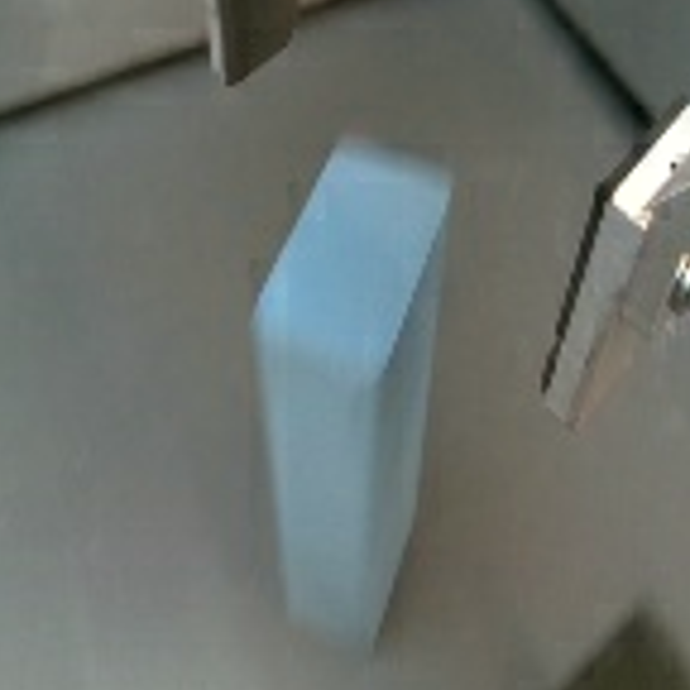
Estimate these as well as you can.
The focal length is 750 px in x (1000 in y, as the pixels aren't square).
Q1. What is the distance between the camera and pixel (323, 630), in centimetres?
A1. 21.2 cm.

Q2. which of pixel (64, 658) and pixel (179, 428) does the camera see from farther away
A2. Pixel (179, 428).

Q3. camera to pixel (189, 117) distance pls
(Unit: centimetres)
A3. 31.8 cm.

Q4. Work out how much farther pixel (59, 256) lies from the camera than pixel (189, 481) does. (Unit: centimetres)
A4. 4.5 cm.

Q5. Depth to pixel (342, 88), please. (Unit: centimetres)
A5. 32.6 cm.

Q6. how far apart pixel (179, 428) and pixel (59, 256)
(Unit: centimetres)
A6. 7.9 cm.

